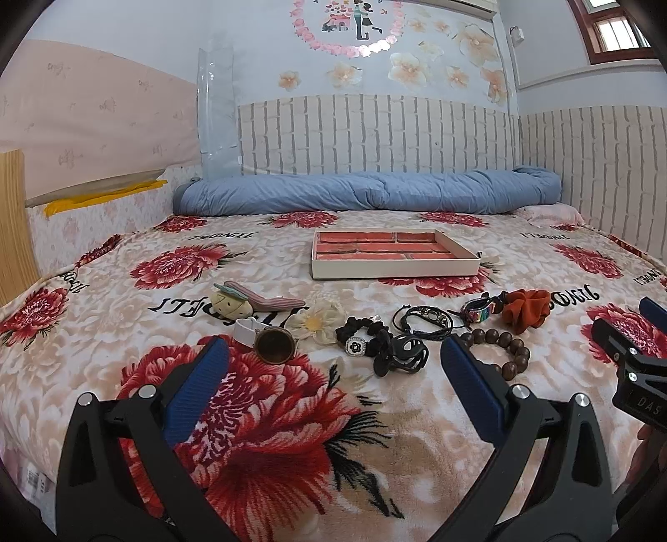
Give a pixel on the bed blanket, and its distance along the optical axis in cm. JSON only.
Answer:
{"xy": [292, 438], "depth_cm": 16.6}

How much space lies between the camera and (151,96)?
2.514 feet

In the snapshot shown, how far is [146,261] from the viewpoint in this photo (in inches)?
22.52

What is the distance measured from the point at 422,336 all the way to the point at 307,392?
154 millimetres

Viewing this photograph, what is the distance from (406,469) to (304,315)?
0.703ft

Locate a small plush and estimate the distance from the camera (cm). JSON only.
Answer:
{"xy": [231, 307], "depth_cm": 32.1}

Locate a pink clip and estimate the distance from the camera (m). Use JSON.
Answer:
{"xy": [262, 302], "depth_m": 0.339}

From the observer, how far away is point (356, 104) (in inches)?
50.02

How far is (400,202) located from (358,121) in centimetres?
63.3

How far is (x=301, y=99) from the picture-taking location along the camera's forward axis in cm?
126.2

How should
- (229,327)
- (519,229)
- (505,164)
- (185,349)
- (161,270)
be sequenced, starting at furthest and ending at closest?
(505,164) → (519,229) → (161,270) → (229,327) → (185,349)

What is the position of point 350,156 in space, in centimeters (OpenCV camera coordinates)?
(9.8, -62.5, 139.2)

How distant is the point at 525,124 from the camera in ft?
3.78

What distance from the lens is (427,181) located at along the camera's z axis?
108.9 centimetres

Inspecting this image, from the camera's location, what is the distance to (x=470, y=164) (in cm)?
136.4

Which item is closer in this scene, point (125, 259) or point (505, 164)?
point (125, 259)

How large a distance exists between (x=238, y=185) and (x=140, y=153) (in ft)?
1.64

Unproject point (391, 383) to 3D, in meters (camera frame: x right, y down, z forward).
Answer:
(0.056, 0.115, 0.228)

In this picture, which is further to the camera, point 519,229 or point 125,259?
point 519,229

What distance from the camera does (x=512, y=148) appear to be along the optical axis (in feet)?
4.23
